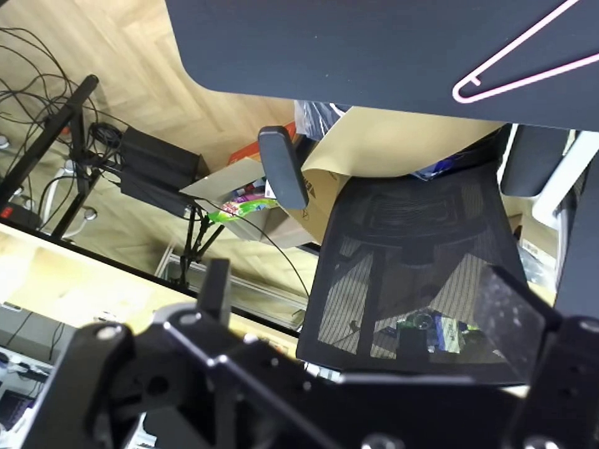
Input: Could you estimate how far the spot at pixel 535,37 is from the camera?
Output: 61.1 centimetres
Input: please estimate depth for the spot at pixel 79,97
Output: 178.2 centimetres
Input: Determine the distance from the spot at pixel 454,145 to the spot at pixel 79,97.
Output: 145.6 centimetres
Input: How far into the scene is the spot at pixel 563,422, counting from the camera?
Output: 7.7 centimetres
Input: Tell me the distance between the camera and the spot at pixel 454,145.
Output: 109.3 centimetres
Input: Say the depth of the spot at pixel 37,342.
Output: 360.7 centimetres
Input: Which would the camera see as farther away: the spot at pixel 595,106 or the spot at pixel 30,205?
Output: the spot at pixel 30,205
